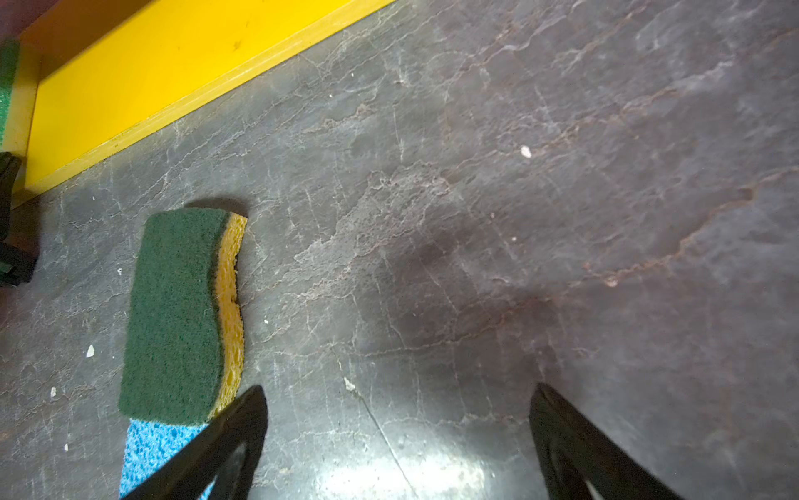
**Question:** If y increases upward from the bottom of the image, is the y of the scourer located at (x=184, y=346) minus the y of the light blue foam sponge positive or negative?
**Answer:** positive

**Question:** Which way must the camera pan, right or left, for the scourer to leave the frame without ever passing the middle?
**Answer:** right

